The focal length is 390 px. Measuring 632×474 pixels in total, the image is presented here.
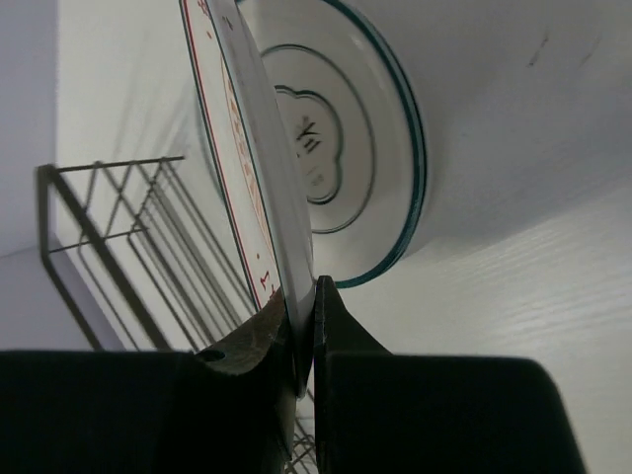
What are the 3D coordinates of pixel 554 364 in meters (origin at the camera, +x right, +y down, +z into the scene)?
(0.118, 0.067, 0.197)

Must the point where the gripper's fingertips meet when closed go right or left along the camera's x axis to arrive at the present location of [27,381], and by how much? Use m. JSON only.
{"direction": "left", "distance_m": 0.019}

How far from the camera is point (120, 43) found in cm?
36.2

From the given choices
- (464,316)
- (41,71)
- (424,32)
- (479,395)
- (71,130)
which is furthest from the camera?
(71,130)

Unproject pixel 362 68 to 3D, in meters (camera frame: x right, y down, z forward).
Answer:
(0.020, -0.088, 0.204)

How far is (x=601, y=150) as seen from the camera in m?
0.149

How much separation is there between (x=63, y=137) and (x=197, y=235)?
0.357 metres

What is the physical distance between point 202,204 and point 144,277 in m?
0.272

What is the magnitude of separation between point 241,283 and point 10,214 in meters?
0.637

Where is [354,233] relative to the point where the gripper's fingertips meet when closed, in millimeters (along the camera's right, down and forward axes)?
(25, -20, 105)

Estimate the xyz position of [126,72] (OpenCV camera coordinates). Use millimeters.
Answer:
(-194, -158, 376)

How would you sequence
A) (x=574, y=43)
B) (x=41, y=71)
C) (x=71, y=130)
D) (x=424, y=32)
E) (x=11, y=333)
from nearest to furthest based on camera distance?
1. (x=574, y=43)
2. (x=424, y=32)
3. (x=41, y=71)
4. (x=71, y=130)
5. (x=11, y=333)

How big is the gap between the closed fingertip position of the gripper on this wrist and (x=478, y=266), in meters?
0.103

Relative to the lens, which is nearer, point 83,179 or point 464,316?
point 464,316

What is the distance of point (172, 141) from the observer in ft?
1.204

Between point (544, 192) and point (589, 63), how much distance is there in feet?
0.171

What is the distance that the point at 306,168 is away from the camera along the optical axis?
0.260 m

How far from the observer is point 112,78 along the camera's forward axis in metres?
0.403

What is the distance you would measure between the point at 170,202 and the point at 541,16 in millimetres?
374

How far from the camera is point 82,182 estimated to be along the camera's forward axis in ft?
1.964

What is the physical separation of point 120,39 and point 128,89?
4.6 centimetres

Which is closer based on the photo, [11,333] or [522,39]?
[522,39]

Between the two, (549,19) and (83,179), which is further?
(83,179)

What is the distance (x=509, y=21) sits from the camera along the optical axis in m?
0.154

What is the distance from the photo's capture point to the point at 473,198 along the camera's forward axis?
0.192 metres

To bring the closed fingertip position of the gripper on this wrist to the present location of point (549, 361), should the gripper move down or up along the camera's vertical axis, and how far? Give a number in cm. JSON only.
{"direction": "down", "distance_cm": 4.7}

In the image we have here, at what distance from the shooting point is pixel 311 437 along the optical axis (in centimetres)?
40.1
